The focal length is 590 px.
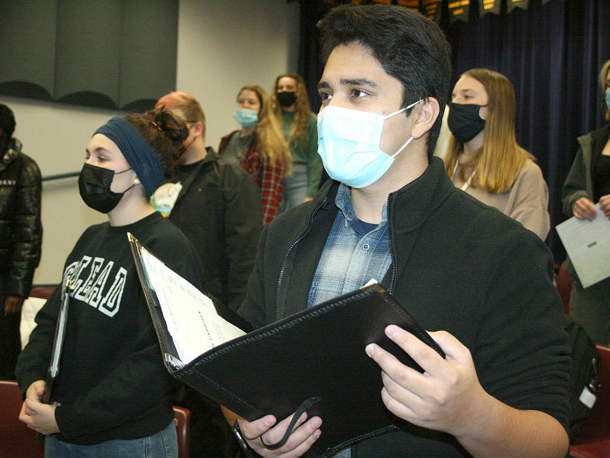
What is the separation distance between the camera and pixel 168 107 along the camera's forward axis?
11.7 feet

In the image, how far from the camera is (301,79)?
17.2ft

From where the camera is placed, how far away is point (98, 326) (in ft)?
6.70

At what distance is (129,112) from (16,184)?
98.7 inches

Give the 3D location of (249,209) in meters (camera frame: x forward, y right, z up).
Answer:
(3.46, -0.33, 0.12)

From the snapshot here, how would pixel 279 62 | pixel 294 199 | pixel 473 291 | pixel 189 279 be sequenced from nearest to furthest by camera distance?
1. pixel 473 291
2. pixel 189 279
3. pixel 294 199
4. pixel 279 62

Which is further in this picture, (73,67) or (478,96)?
(73,67)

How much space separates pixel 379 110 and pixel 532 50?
531cm

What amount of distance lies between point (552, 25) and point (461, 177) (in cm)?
360

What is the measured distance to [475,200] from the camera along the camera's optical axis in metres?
1.43

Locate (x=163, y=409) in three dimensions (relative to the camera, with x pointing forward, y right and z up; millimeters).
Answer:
(2101, -509, -648)

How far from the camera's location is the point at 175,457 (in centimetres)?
209

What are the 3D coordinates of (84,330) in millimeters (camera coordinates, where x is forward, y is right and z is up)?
(2052, -773, -355)

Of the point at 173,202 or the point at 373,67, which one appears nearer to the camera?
the point at 373,67

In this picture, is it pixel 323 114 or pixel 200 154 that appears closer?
pixel 323 114

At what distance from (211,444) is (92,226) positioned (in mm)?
1584

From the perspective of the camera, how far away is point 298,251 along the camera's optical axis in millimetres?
1490

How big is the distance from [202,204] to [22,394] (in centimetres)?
152

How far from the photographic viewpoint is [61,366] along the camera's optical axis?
2.04 meters

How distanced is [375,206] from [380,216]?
0.03 m

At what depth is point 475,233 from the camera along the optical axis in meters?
1.30

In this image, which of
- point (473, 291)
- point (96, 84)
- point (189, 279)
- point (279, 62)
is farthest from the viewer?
point (279, 62)

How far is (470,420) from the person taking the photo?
1.03 metres
